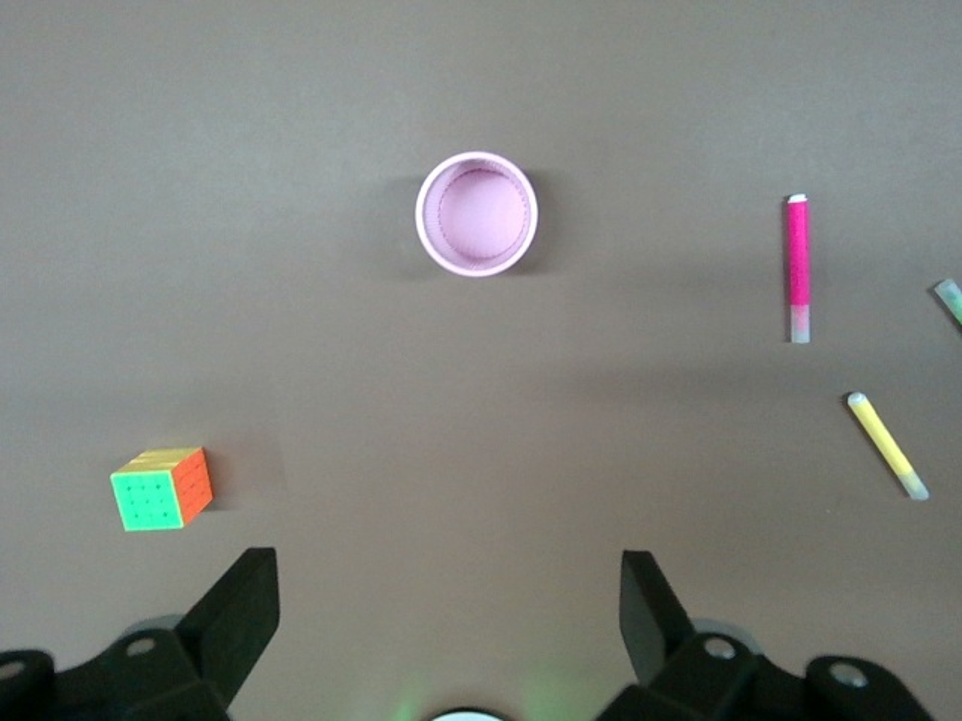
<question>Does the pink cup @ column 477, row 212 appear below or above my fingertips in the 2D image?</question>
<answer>above</answer>
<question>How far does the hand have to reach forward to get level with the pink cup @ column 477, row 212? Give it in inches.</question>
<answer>14.6 in</answer>
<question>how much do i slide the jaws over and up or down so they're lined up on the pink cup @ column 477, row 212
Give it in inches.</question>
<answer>0.1 in to the right, 6.6 in up</answer>
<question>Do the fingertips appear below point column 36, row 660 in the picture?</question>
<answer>no</answer>
